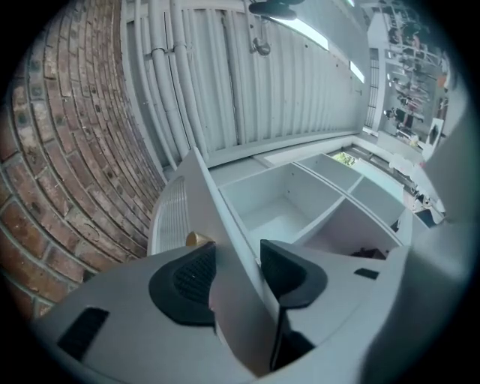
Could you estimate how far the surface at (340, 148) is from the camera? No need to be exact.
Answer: Approximately 2.2 m.
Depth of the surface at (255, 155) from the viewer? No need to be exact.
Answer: Approximately 1.4 m.
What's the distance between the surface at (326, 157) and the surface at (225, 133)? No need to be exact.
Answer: Approximately 1.1 m.
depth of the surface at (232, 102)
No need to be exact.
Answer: Approximately 1.1 m.
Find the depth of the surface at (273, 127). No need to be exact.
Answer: Approximately 1.5 m.
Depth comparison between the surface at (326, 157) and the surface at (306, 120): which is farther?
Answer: The surface at (306, 120).
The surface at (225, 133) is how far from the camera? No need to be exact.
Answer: Approximately 1.3 m.
